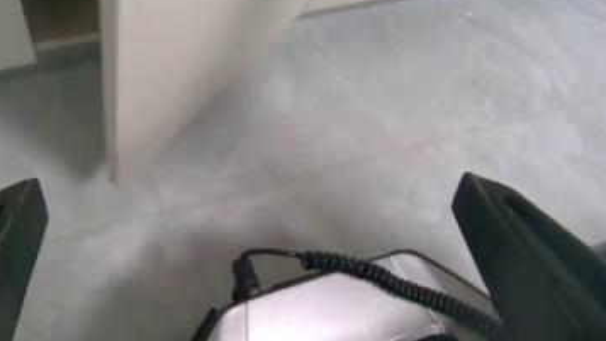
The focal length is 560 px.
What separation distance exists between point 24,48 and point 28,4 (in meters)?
0.077

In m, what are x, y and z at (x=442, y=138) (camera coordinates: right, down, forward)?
(0.244, -0.056, 1.066)

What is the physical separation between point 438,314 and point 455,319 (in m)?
0.020

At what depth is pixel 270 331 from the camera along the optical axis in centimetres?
60.7

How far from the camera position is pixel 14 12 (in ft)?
2.060

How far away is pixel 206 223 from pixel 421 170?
15.77 inches

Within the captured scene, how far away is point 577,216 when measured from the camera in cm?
110.7

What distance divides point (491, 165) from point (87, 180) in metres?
0.717

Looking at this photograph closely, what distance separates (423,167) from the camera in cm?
103.0

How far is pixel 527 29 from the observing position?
1.239 meters

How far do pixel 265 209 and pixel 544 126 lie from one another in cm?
59.3

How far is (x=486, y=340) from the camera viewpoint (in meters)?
0.674

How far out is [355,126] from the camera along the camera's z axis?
101.1 centimetres

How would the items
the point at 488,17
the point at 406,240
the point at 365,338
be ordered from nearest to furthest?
1. the point at 365,338
2. the point at 406,240
3. the point at 488,17

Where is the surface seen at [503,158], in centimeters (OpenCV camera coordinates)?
(35.9, -1.9, 109.5)

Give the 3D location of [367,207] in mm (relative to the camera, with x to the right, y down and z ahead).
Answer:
(104, 65, 968)

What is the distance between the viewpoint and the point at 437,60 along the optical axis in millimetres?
1127

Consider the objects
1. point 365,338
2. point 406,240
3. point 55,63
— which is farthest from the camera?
point 406,240

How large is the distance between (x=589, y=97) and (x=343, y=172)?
0.578m

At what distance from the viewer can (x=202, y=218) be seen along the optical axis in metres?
0.868

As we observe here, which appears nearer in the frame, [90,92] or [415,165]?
[90,92]

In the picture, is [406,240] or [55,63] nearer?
[55,63]

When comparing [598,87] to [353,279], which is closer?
[353,279]
